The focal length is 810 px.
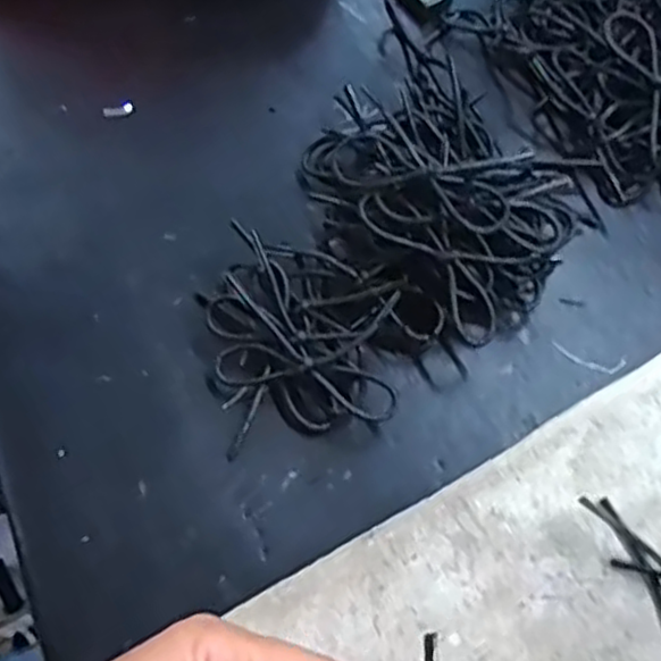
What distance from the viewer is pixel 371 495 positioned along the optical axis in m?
0.31

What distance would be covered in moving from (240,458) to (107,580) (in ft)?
0.21

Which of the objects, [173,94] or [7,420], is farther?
[173,94]

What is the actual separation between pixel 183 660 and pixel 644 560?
15.7cm

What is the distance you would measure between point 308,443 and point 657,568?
130 millimetres

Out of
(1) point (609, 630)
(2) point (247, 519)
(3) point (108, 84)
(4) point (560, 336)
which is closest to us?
(1) point (609, 630)

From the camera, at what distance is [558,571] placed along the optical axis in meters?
0.28

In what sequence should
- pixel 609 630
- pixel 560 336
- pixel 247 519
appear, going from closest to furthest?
pixel 609 630 < pixel 247 519 < pixel 560 336

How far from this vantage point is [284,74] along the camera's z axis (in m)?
0.40

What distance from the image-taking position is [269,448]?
32.0 centimetres

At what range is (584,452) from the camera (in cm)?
29.7

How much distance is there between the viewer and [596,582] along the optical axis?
0.919 feet

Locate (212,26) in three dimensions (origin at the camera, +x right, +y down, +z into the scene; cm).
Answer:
(-6.1, -15.7, 40.8)

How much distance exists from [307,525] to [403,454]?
0.151 feet

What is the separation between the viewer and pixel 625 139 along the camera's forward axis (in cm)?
36.7

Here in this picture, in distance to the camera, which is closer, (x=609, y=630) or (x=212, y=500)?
(x=609, y=630)

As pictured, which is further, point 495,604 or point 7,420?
point 7,420

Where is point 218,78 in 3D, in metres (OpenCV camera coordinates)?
(-0.056, -0.126, 0.396)

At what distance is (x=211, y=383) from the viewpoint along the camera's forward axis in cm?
32.6

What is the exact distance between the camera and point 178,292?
0.34m

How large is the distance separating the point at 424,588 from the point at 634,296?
0.16 m

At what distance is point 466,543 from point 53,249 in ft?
0.69

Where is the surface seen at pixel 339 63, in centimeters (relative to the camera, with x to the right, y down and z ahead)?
(0.4, -13.5, 40.2)
